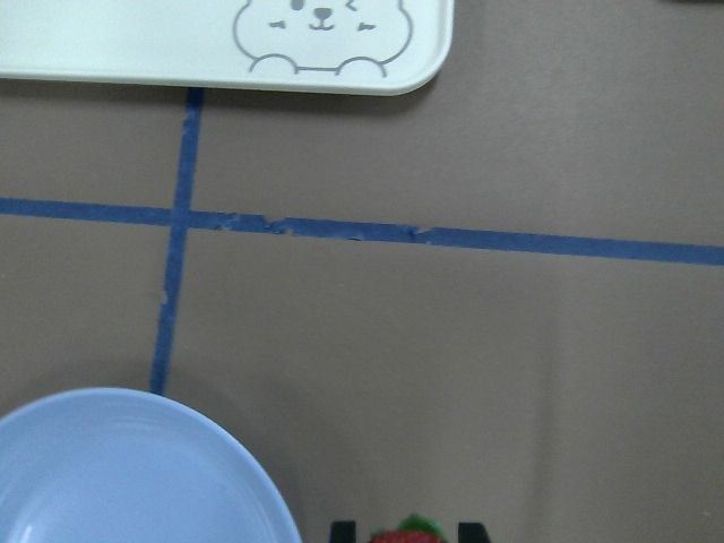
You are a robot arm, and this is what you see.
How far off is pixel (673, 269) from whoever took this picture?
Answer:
The depth is 26.0 centimetres.
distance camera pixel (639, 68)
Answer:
About 27.7 centimetres from the camera.
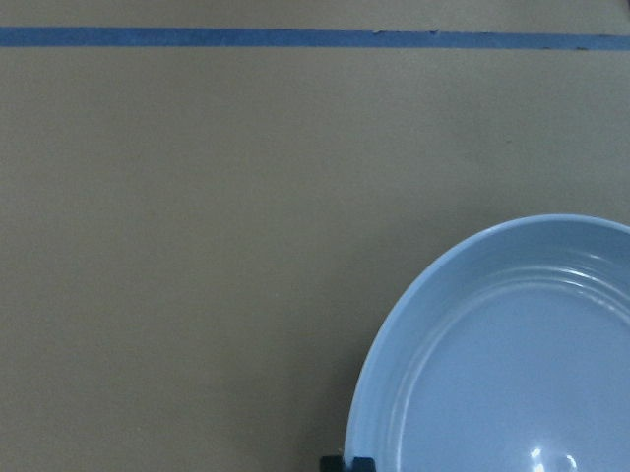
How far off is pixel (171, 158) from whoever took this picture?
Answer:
The depth is 19.2 centimetres.
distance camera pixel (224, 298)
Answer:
About 18.2 centimetres from the camera.
